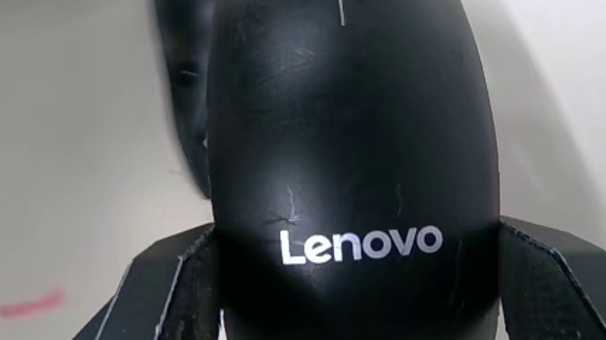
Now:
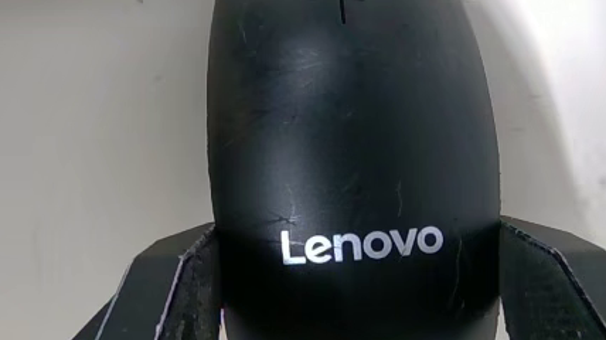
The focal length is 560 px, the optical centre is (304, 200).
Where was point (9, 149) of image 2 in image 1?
out of view
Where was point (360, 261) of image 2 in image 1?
moved
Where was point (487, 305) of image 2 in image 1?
on the gripper
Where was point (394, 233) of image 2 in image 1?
moved
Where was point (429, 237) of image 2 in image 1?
moved
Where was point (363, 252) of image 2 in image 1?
moved
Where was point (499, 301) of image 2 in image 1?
on the gripper
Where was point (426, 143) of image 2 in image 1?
on the gripper
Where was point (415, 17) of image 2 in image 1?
on the gripper
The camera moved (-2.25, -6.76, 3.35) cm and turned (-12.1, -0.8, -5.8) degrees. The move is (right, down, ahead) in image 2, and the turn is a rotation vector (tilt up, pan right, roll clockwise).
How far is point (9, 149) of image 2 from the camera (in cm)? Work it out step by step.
In image 1: out of view, so can't triangulate
Depth by eye ~ 15.1 cm
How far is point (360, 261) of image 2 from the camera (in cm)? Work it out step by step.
In image 1: it moved, so can't triangulate
Depth by eye ~ 8.4 cm
